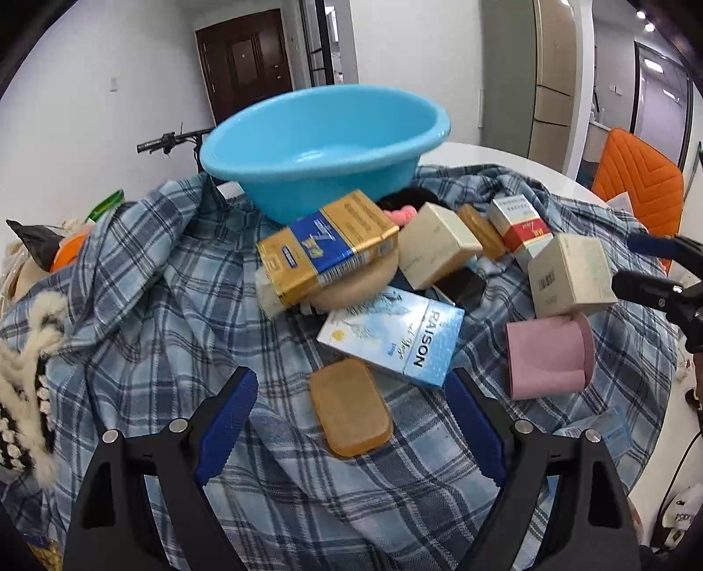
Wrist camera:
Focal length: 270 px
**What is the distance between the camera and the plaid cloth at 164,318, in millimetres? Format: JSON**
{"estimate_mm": 188}

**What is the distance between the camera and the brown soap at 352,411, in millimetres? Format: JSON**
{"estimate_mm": 150}

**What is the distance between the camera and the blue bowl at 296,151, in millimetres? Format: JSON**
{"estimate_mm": 398}

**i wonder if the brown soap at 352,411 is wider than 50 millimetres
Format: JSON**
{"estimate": false}

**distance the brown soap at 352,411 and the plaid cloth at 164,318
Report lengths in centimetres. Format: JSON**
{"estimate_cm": 17.0}

